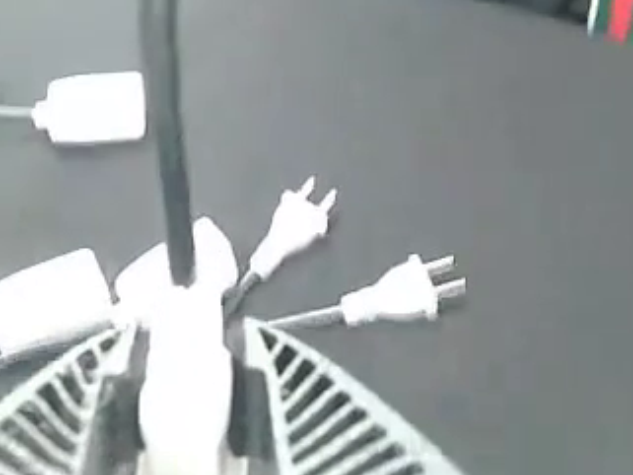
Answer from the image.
Of the surface at (247,407) and the surface at (499,192), the one sitting further away is the surface at (499,192).
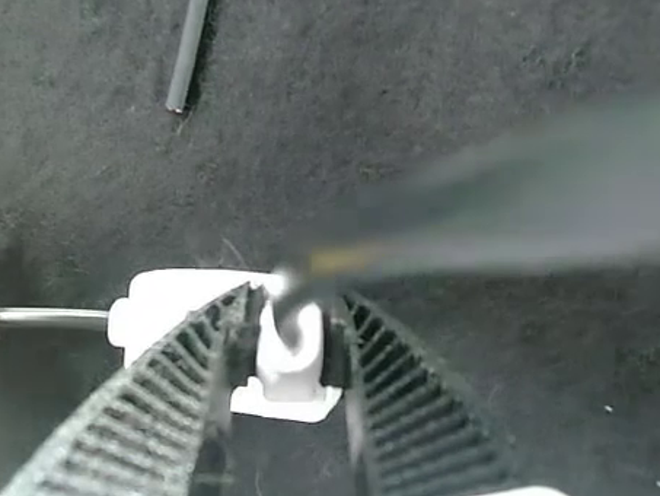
Of the surface at (22,161) and the worktop located at (525,99), the one sitting further away is the surface at (22,161).
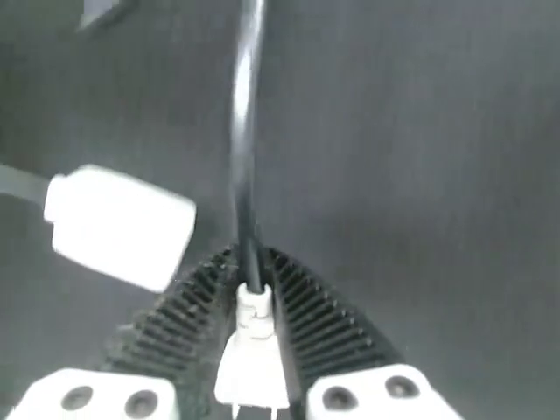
Of the surface at (334,60) and the surface at (112,304), the one sitting further away is the surface at (112,304).
